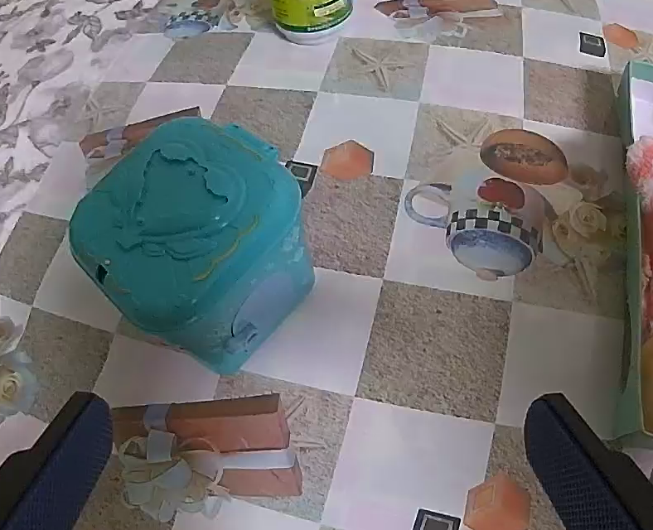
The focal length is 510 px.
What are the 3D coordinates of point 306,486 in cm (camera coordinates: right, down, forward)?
(-0.9, 9.9, 21.2)

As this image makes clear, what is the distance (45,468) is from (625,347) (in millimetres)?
242

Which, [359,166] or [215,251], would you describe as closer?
[215,251]

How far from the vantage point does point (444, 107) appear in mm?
300

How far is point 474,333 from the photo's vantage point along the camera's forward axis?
23.5cm

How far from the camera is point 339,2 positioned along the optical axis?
1.023 ft

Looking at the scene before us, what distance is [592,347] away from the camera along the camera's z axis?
223mm

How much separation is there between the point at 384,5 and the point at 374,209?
19.1cm

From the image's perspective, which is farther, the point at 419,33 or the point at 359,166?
the point at 419,33

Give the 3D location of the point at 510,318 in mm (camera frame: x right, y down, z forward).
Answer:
(90, 26, 236)

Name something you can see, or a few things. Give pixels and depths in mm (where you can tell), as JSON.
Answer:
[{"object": "teal box", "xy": [190, 249], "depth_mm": 173}, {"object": "green-rimmed tray", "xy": [626, 216]}]

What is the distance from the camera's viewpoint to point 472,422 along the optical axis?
216 millimetres

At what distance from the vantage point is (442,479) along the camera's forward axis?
0.21 m

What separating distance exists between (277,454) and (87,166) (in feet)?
0.76

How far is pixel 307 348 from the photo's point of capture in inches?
9.57

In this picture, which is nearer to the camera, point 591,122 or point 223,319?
point 223,319

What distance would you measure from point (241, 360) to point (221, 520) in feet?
0.25

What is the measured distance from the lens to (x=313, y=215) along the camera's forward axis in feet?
0.91
